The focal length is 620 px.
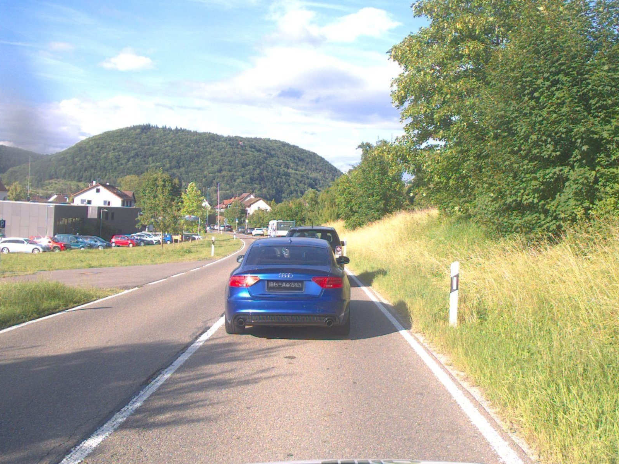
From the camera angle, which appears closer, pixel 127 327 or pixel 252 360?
pixel 252 360

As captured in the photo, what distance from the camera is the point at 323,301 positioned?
823cm

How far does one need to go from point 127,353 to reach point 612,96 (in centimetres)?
1361

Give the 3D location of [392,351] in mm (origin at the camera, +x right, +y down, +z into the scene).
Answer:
(1090, 1482, 8115)

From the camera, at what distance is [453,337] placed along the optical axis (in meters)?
8.20

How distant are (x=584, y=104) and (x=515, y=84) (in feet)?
6.60

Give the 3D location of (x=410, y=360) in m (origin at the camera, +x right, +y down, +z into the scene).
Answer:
(1.20, 1.46, 7.42)

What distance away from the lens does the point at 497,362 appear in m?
6.64

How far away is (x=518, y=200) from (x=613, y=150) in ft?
11.3

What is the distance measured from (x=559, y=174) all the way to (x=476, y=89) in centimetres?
583

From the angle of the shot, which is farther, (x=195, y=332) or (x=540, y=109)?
(x=540, y=109)

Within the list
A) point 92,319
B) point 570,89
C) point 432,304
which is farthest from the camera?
point 570,89

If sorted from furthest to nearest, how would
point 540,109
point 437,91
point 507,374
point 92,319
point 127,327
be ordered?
1. point 437,91
2. point 540,109
3. point 92,319
4. point 127,327
5. point 507,374

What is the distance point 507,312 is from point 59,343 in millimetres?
6398

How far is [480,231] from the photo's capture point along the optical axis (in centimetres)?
2176

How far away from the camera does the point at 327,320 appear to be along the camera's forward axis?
8312 mm

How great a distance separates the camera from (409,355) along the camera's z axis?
767 cm

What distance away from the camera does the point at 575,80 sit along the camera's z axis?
16.0 metres

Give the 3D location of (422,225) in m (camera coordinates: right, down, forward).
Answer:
(6.54, -0.36, 35.83)

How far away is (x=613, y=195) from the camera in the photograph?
50.3 ft

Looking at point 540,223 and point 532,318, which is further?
point 540,223

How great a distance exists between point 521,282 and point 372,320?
8.63 feet

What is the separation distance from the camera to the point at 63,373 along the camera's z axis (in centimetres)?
658
